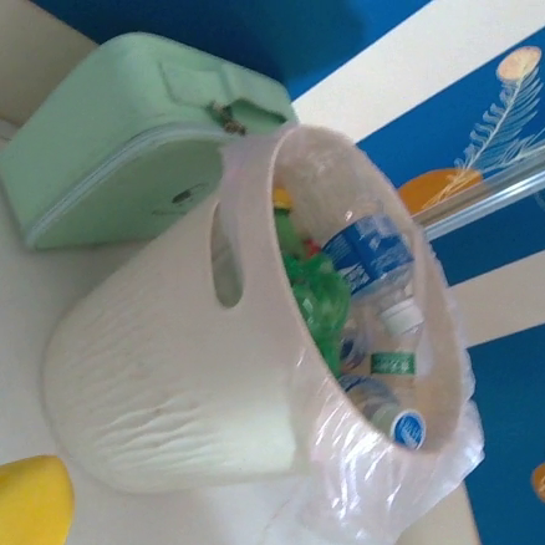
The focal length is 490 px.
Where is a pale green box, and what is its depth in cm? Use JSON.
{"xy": [121, 137], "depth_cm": 36.8}
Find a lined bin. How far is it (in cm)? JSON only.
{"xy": [157, 398], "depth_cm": 33.8}
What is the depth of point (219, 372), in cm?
29.8
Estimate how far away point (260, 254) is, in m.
0.269
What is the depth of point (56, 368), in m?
0.420
